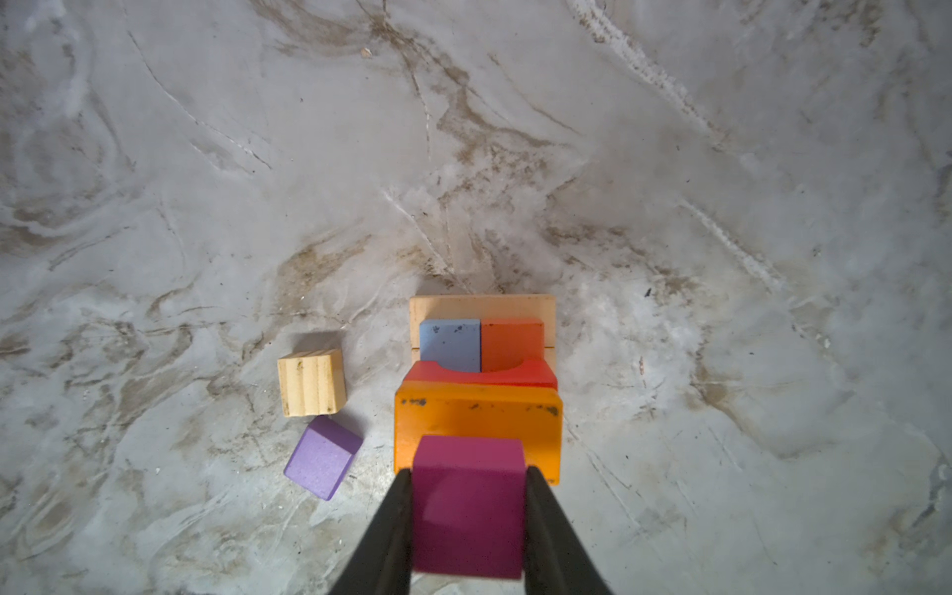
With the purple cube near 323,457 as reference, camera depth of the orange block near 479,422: closer.
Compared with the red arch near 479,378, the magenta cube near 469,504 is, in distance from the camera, closer.
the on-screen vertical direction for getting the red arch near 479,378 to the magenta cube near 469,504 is down
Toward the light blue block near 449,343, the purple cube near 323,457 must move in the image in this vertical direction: up.
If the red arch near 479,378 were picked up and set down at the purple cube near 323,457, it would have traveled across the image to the left.
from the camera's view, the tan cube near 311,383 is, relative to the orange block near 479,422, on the left.
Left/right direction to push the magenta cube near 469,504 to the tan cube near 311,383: left.
